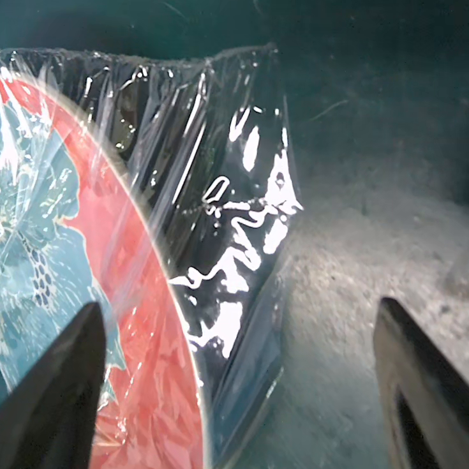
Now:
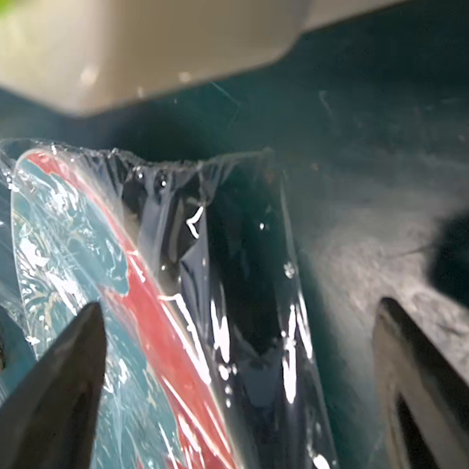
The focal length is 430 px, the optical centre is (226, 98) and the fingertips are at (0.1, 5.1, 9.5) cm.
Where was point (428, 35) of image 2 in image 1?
out of view
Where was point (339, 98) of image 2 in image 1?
[266, 2]
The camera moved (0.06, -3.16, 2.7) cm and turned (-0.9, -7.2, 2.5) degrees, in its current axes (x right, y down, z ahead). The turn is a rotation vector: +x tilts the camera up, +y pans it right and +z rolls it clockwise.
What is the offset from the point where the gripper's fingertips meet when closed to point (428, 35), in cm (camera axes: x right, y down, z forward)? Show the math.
Same point in image 1: out of view, so can't triangulate
Depth ≈ 8.8 cm
Right of the camera = (x - centre x) * depth / focal length = (428 - 226) * 8.8 / 430 = 4.1 cm
Down from the camera = (y - centre y) * depth / focal length = (35 - 98) * 8.8 / 430 = -1.3 cm
Offset = (right, down, depth) - fingertips = (4.1, -1.3, 8.8) - (0.1, 5.1, 9.5) = (4.0, -6.4, -0.7) cm
If I closed now, would that point be between the fingertips? no
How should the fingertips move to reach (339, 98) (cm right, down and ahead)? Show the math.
Same point in image 1: (266, 2)
Lens distortion: small
With the camera's turn undone = (266, 2) rotated by (0.9, 7.2, -2.5) degrees = (317, -10)
Disparity in y = -10 - 98 = -108 px
Pixels from centre = -10 - 98 = -108 px
Depth = (focal length * move down - pixels from centre * move ahead) / disparity = (430 * (-3.16) - (-108) * 2.7) / (-108) = (-1358.8 - (-291.6)) / (-108) = -1067.2 / (-108) = 9.9 cm
Right of the camera = (x - centre x) * depth / focal length = (339 - 226) * 9.9 / 430 = 2.6 cm
Down from the camera = (y - centre y) * depth / focal length = (98 - 98) * 9.9 / 430 = 0.0 cm
Offset = (right, down, depth) - fingertips = (2.6, 0.0, 9.9) - (0.1, 5.1, 9.5) = (2.5, -5.1, 0.4) cm
If I closed now, would that point be between the fingertips? no
